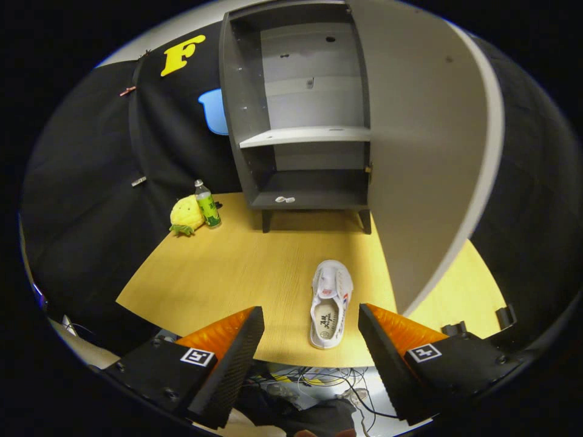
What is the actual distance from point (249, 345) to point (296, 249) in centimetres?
49.0

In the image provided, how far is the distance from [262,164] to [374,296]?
0.583 metres

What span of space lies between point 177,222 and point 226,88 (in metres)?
0.580

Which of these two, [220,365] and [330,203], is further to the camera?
[330,203]

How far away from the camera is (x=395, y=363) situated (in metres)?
0.056

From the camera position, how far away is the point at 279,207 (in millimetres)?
586

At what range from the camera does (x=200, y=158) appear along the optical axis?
879 mm

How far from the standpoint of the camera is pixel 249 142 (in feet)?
1.564

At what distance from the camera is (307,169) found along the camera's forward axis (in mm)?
806

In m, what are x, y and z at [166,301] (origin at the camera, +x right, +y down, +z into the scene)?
(-0.380, 0.271, 0.454)

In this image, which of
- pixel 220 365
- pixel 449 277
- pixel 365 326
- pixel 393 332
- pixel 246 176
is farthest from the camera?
pixel 246 176

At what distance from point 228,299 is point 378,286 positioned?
0.377 metres

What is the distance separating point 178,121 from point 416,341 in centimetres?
112.5

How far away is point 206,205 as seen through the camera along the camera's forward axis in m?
0.691

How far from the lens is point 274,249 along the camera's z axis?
23.71 inches

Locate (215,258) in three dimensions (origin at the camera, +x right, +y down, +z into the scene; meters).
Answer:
(-0.249, 0.146, 0.601)

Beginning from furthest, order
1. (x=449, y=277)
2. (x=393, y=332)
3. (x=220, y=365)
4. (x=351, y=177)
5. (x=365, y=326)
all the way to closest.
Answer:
(x=351, y=177)
(x=449, y=277)
(x=365, y=326)
(x=393, y=332)
(x=220, y=365)

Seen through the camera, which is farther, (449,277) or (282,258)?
(282,258)

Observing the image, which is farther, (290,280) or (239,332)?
(290,280)

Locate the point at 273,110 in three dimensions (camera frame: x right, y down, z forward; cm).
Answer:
(-7.7, -46.0, 63.9)

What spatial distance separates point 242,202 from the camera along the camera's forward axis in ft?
2.965

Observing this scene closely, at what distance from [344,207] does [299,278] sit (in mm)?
253

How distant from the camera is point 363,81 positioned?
46.1cm
